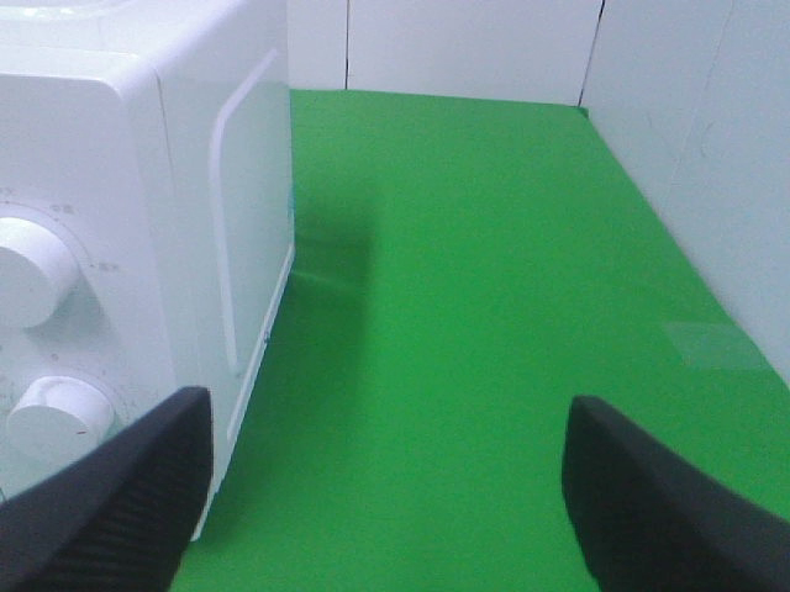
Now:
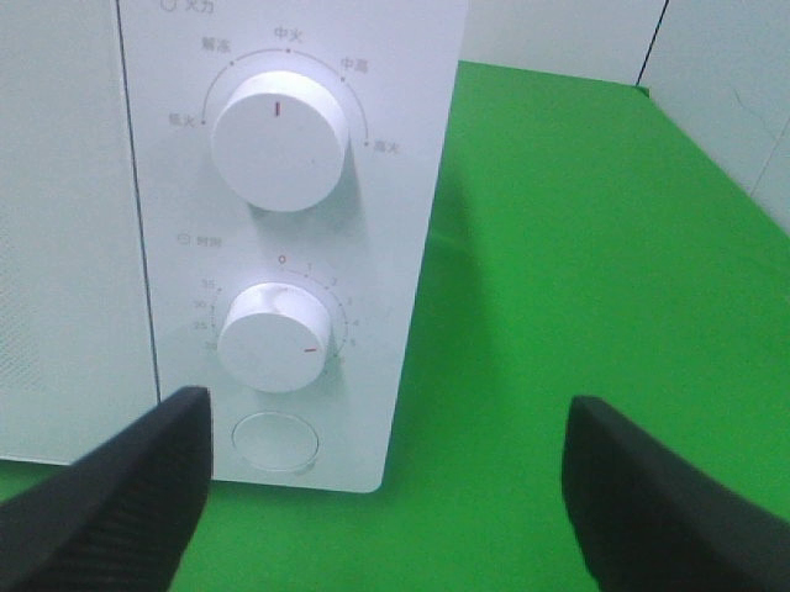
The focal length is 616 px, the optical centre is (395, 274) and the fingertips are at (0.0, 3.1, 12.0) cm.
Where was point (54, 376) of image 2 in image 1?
out of view
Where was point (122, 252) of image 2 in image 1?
out of view
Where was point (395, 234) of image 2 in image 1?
[140, 333]
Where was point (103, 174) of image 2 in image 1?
out of view
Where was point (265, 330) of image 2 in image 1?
[41, 418]
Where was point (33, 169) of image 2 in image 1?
out of view
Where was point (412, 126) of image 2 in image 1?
[126, 251]
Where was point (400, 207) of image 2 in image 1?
[137, 312]
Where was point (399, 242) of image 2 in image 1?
[146, 338]
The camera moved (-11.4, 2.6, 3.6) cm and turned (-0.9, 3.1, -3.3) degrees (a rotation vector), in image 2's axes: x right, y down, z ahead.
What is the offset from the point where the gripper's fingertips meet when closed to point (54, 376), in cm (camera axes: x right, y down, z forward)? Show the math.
In image 1: out of view, so can't triangulate
Estimated depth ≈ 23.8 cm
Right of the camera ≈ -13.0 cm
Down from the camera ≈ 3.9 cm
Offset = (right, down, depth) - fingertips = (-13.0, 3.9, 23.8) - (0.0, 3.1, 12.0) = (-13.0, 0.8, 11.8) cm
If I closed now, would that point be between the fingertips? no
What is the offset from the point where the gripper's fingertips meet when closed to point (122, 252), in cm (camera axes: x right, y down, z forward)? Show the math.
In image 1: out of view, so can't triangulate
Estimated depth ≈ 20.8 cm
Right of the camera = (x - centre x) * depth / focal length = (122 - 395) * 20.8 / 616 = -9.2 cm
Down from the camera = (y - centre y) * depth / focal length = (252 - 274) * 20.8 / 616 = -0.7 cm
Offset = (right, down, depth) - fingertips = (-9.2, -0.7, 20.8) - (0.0, 3.1, 12.0) = (-9.2, -3.8, 8.8) cm
If I closed now, would that point be between the fingertips? no
